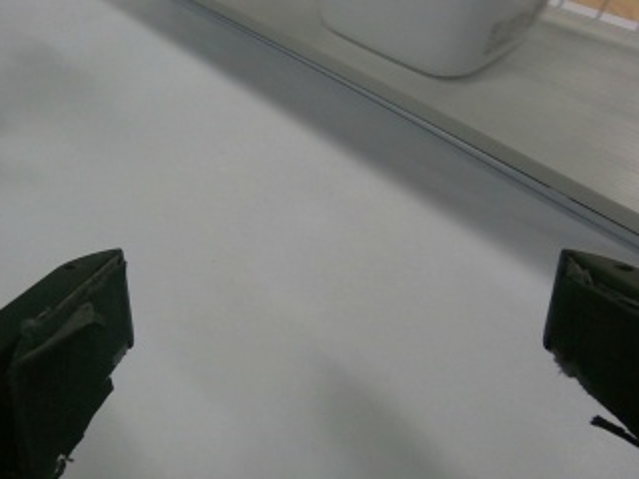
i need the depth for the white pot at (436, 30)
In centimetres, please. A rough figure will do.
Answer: 23 centimetres.
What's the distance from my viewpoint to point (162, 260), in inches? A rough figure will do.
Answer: 8 inches.
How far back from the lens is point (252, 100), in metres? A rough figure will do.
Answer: 0.27 metres.
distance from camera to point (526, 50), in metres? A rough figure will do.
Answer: 0.27 metres.
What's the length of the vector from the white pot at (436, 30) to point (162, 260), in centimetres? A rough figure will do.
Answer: 18 centimetres.
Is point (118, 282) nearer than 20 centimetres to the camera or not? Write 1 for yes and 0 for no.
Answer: 1
